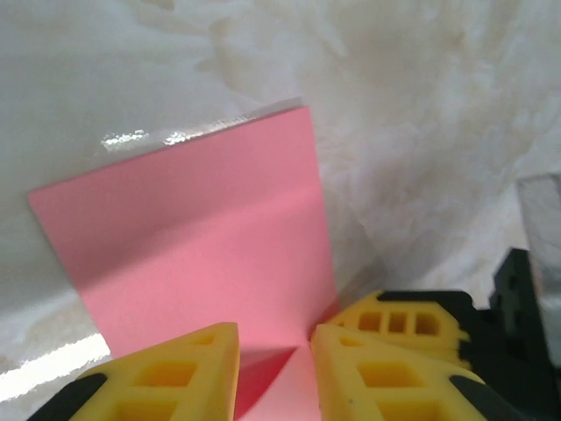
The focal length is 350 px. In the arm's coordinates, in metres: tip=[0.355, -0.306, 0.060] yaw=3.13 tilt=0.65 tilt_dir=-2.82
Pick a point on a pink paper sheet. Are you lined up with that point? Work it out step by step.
Pink paper sheet: pixel (176, 240)
Going straight down, the gripper lands at: (209, 281)
Error right in the picture ≈ -0.011 m
Error up in the picture ≈ 0.018 m
Picture right, in the arm's axes = (cos(yaw), sin(yaw)) = (cos(3.13), sin(3.13)) = (-1.000, 0.012)
Picture up, in the arm's axes = (-sin(yaw), cos(yaw)) = (-0.012, -1.000)
Move = error right · picture right + error up · picture up = -0.011 · (-1.000, 0.012) + 0.018 · (-0.012, -1.000) = (0.011, -0.018) m
Target = tip + move = (0.355, -0.306) + (0.011, -0.018) = (0.366, -0.324) m
Distance to move = √(0.011² + (-0.018)²) = 0.021 m
Lined up (within 0.02 m)? 0.021 ≥ 0.02, so no
